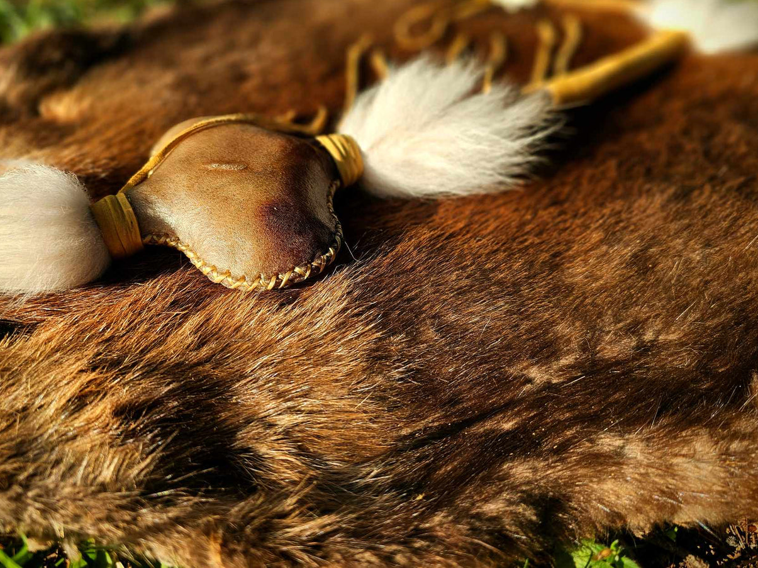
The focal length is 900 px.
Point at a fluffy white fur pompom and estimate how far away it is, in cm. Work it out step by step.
Location: (446, 133)
Edges: (338, 131), (553, 131)
Size in the image = 553 - 338 = 215 px
Real size ~ 10.5 cm
Depth = focal length * real size / size in the image = 900 * 10.5 / 215 = 44.0 cm
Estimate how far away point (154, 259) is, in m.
0.397
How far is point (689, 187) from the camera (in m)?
0.449
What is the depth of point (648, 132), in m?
0.497
